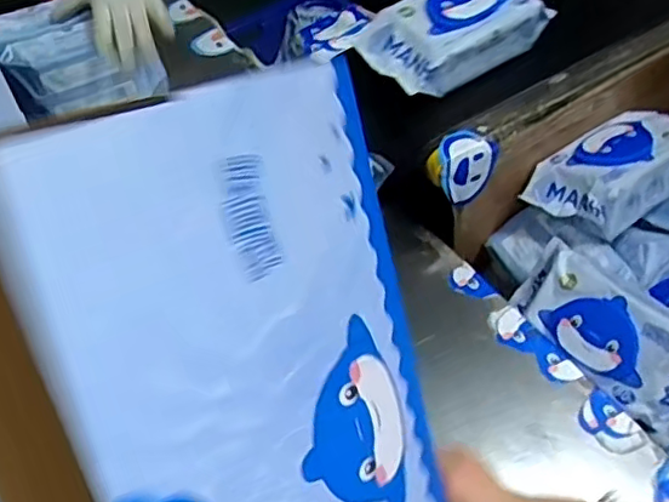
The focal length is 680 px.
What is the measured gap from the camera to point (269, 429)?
1.105 feet

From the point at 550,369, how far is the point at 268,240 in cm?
52.4

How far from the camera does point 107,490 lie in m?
0.28

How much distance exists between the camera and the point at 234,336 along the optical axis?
32.2 centimetres

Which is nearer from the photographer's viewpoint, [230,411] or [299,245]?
[230,411]

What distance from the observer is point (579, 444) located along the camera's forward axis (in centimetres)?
71.6

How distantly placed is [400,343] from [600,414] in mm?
422

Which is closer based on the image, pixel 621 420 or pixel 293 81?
pixel 293 81

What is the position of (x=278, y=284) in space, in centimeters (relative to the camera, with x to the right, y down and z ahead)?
(-2.9, 1.7, 34.5)

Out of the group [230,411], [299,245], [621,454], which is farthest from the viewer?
[621,454]

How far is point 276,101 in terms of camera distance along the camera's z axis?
34.7 centimetres

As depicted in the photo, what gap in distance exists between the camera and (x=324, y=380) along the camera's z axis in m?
0.37

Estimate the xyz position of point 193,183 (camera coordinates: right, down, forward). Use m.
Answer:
(-0.064, -0.030, 0.305)

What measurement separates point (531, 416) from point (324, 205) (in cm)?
46.7

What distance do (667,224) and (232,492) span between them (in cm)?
84.5

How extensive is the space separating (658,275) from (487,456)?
403mm

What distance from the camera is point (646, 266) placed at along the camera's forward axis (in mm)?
949

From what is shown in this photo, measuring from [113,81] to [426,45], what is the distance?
46.1cm

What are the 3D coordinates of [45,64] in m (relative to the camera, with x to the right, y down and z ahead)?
(-0.404, -0.259, 0.945)

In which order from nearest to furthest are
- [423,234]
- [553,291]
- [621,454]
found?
[621,454] < [553,291] < [423,234]

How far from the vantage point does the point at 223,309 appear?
12.49 inches

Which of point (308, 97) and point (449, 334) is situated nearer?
point (308, 97)

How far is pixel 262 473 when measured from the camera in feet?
1.10
